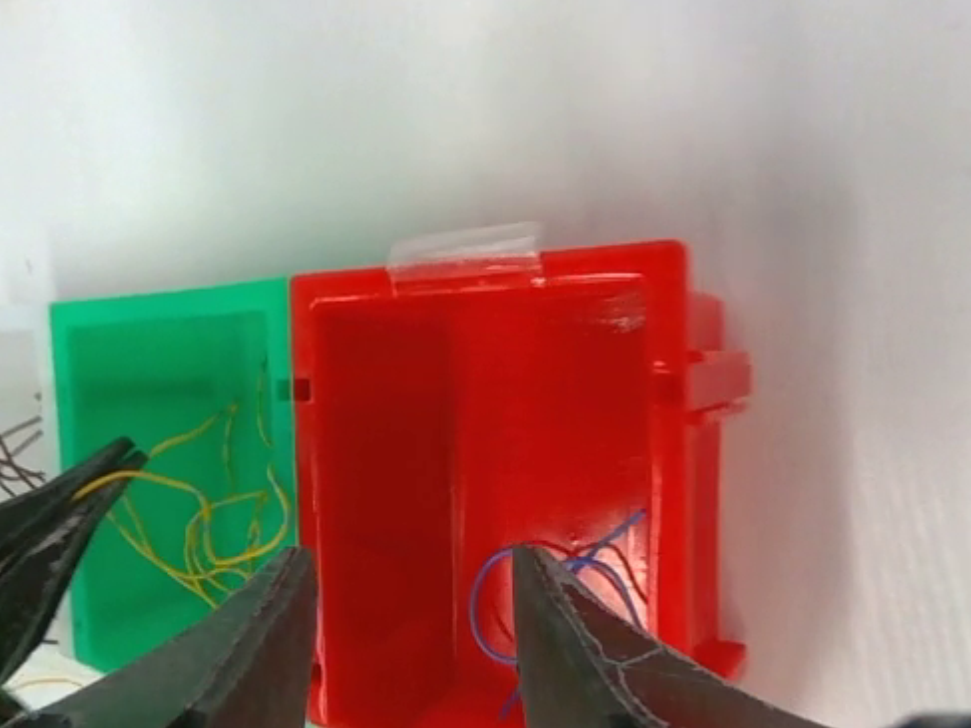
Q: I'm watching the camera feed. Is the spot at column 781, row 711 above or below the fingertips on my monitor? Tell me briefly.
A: The spot at column 781, row 711 appears below the fingertips in the shot.
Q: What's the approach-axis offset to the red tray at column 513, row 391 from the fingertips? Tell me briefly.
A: About 13.3 centimeters.
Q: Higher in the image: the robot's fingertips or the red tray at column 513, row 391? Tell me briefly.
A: In the image, the red tray at column 513, row 391 appears higher than the robot's fingertips.
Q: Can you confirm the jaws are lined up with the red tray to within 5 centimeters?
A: no
